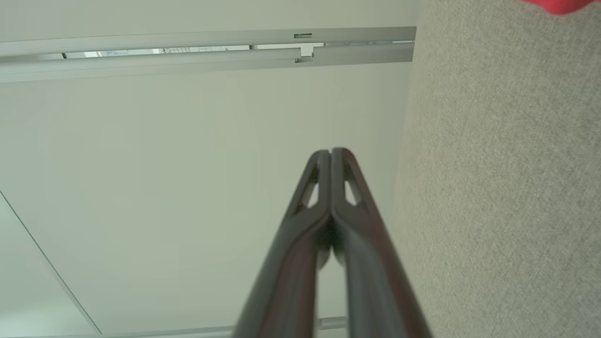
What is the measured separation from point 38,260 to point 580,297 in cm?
119.9

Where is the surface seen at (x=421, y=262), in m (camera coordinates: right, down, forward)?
(0.126, 0.096, 0.383)

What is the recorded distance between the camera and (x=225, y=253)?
3.463ft

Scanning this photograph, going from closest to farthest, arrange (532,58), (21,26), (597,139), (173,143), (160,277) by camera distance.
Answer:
(597,139)
(532,58)
(21,26)
(173,143)
(160,277)

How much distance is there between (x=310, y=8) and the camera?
0.658 metres

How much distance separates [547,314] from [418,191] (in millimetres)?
197

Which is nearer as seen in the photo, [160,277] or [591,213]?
[591,213]

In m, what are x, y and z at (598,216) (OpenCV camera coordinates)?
(0.126, 0.020, 0.149)

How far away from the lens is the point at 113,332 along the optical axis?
1.261 m

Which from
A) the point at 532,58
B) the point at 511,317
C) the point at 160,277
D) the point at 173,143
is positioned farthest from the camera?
the point at 160,277

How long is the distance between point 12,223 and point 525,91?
112.5cm

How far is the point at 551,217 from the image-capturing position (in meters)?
0.178

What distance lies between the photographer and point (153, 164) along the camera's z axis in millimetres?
847

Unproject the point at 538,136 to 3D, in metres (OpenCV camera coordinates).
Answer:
(0.123, -0.016, 0.181)

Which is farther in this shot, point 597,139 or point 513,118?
point 513,118

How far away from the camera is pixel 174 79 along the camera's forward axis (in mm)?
723

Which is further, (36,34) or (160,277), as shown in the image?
(160,277)

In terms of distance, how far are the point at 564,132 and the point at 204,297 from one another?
116.4 centimetres

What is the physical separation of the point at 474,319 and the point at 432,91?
0.185 m

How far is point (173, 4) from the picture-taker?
0.641m

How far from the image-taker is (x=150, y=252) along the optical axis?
102.8 cm

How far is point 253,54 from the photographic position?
69.7 centimetres

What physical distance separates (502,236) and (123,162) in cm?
80.6
